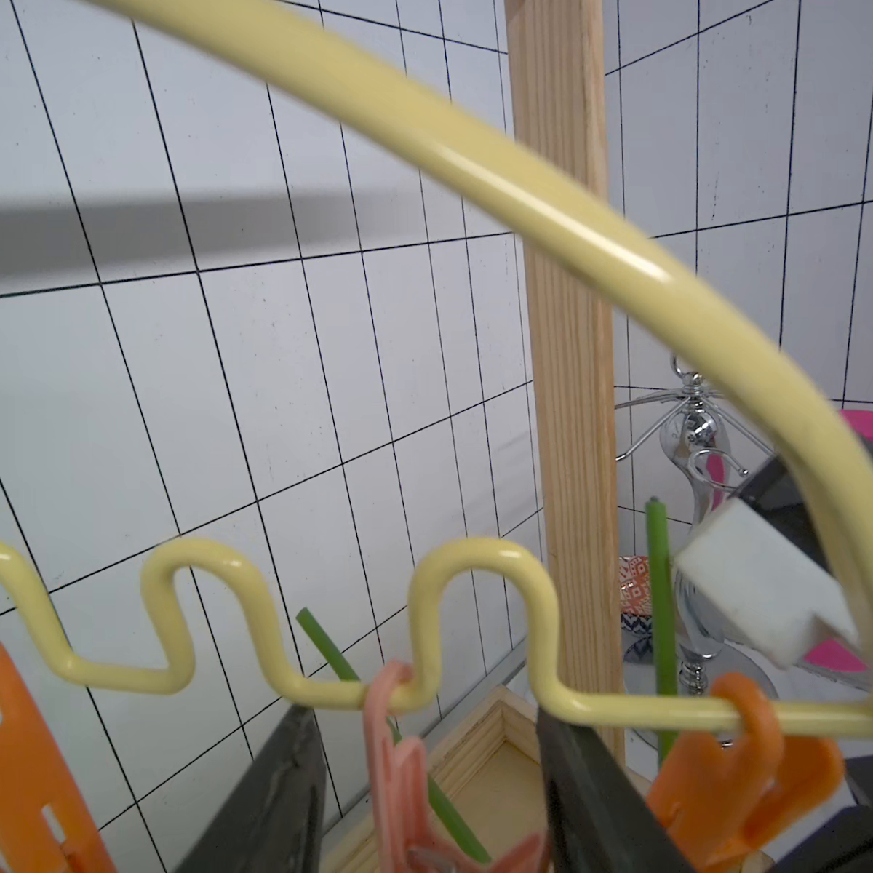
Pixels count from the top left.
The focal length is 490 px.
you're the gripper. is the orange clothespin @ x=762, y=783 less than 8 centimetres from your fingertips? yes
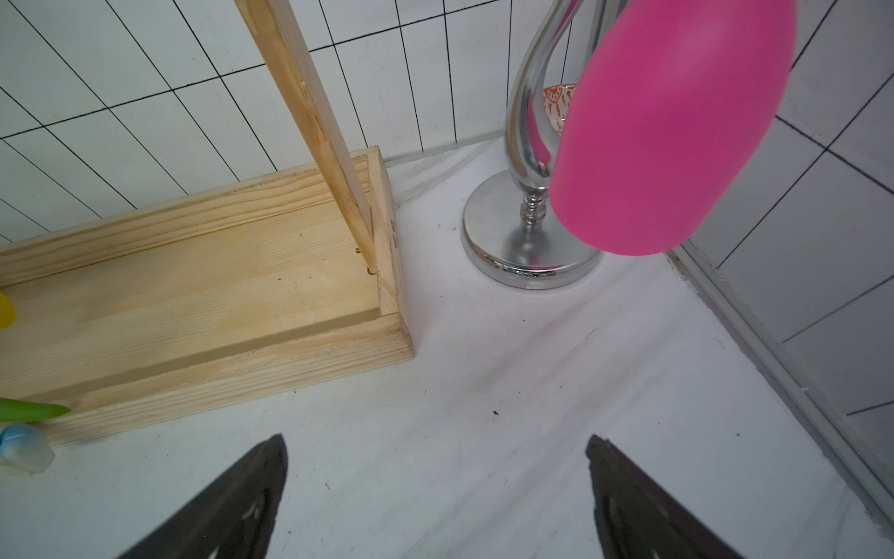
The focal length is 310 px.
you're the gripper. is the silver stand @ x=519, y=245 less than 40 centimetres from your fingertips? yes
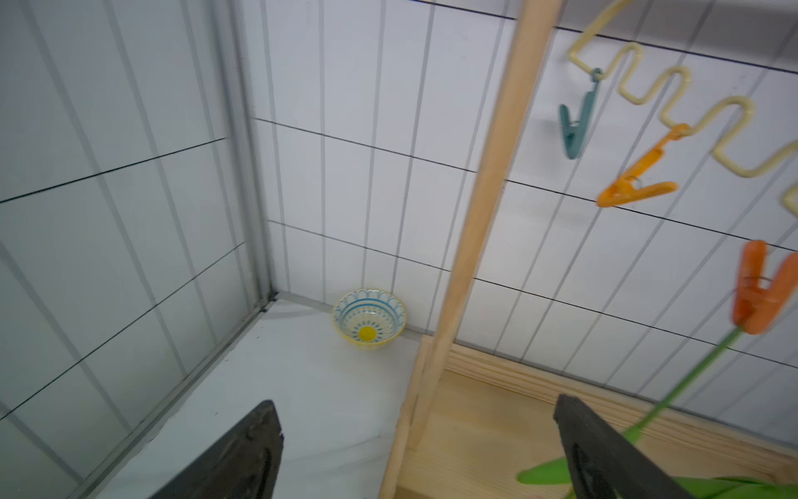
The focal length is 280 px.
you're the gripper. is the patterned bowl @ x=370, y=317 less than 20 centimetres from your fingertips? no
